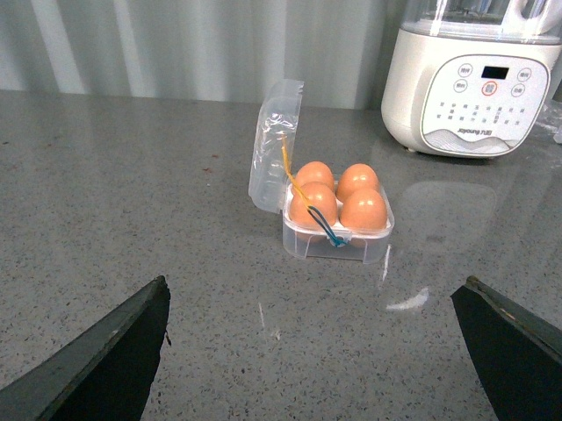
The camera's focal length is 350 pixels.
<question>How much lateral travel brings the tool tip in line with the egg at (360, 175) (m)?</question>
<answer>0.067 to the right</answer>
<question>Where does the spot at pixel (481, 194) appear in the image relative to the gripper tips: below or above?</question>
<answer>above</answer>
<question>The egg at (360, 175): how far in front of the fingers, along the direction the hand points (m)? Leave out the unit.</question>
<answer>0.227</answer>
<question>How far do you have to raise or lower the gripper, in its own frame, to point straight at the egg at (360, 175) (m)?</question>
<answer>0.063 down</answer>
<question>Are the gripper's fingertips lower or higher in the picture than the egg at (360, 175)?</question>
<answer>lower</answer>
